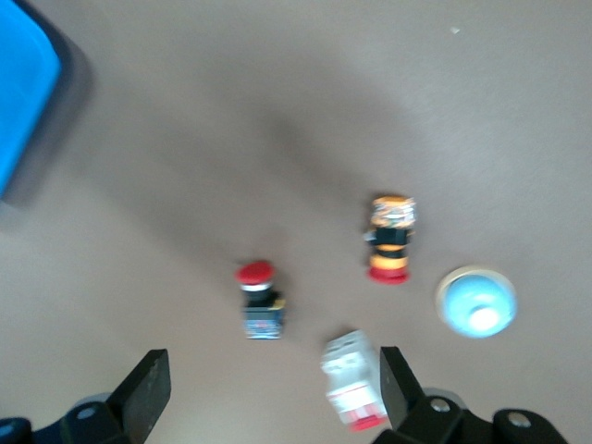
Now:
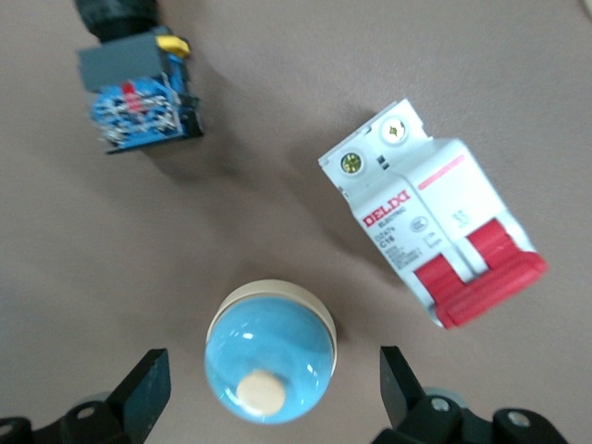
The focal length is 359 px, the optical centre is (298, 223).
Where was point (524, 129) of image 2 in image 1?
[416, 345]
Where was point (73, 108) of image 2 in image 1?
[234, 306]
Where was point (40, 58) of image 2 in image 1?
[224, 288]
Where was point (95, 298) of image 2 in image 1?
[234, 373]
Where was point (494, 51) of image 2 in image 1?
[404, 316]
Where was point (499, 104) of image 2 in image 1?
[405, 335]
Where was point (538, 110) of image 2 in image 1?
[421, 339]
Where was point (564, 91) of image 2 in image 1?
[432, 334]
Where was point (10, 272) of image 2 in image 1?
[200, 357]
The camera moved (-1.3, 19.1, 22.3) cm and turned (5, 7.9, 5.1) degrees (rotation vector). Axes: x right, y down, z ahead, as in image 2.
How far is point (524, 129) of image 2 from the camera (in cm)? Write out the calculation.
Same point in image 1: (416, 345)
Lens distortion: small
Corrected for the turn = (416, 345) rotated by (-5, -7.9, -5.1) degrees = (378, 367)
Disparity in y = 367 − 129 = 238 px
Pixels from centre = 367 − 223 = 144 px
Depth = (focal length × move down − pixels from centre × move ahead) ÷ disparity = (359 × 19.1 − 144 × 22.3) ÷ 238 = (6856.9 − 3211.2) ÷ 238 = 3645.7 ÷ 238 = 15.3 cm
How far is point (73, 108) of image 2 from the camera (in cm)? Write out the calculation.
Same point in image 1: (234, 306)
Lens distortion: small
Corrected for the turn = (234, 306) rotated by (-5, -7.9, -5.1) degrees = (189, 351)
Disparity in y = 351 − 108 = 243 px
Pixels from centre = 351 − 223 = 128 px
Depth = (focal length × move down − pixels from centre × move ahead) ÷ disparity = (359 × 19.1 − 128 × 22.3) ÷ 243 = (6856.9 − 2854.4) ÷ 243 = 4002.5 ÷ 243 = 16.5 cm
